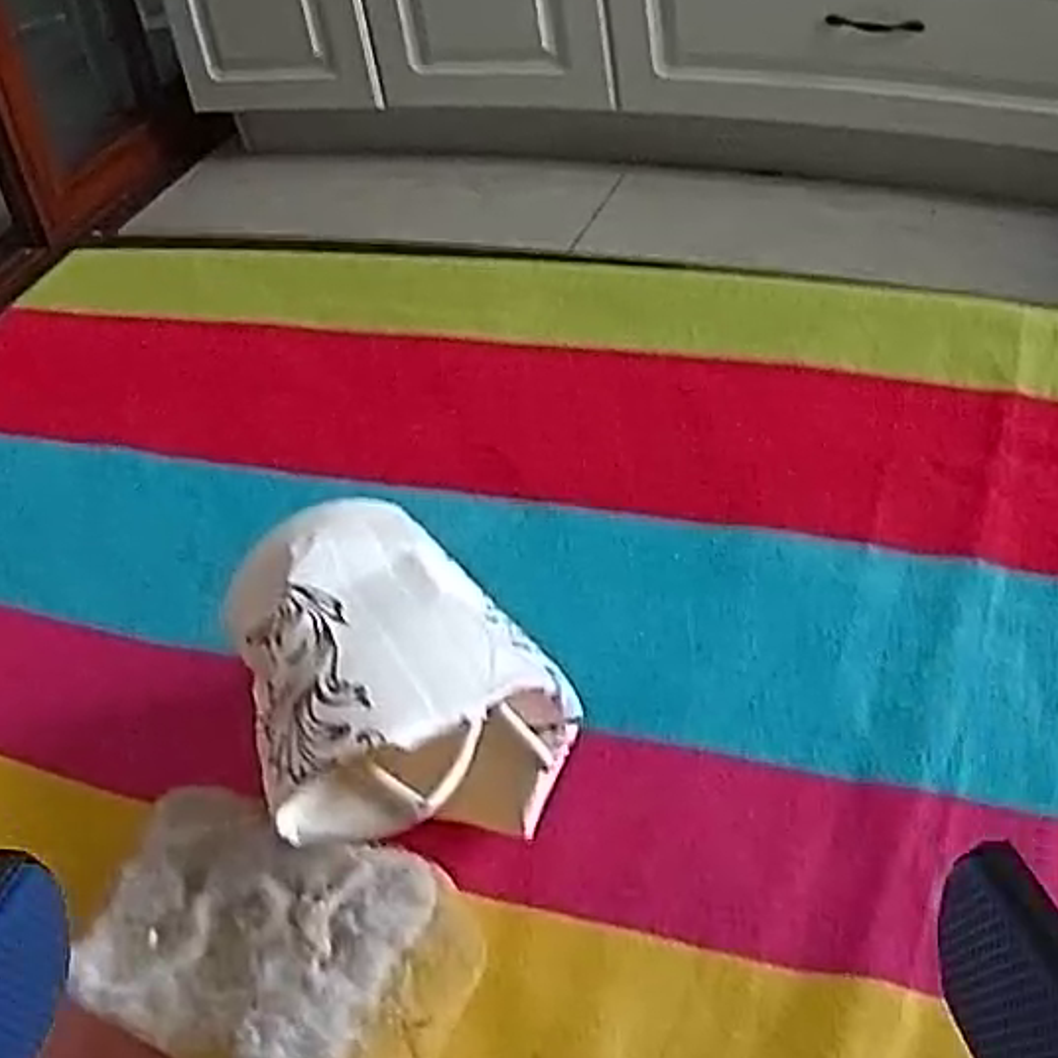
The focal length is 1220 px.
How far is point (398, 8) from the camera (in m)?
1.67
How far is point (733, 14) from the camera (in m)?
1.48
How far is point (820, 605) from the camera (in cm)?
26.5
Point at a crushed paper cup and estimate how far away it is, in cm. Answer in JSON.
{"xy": [402, 700], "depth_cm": 19.4}
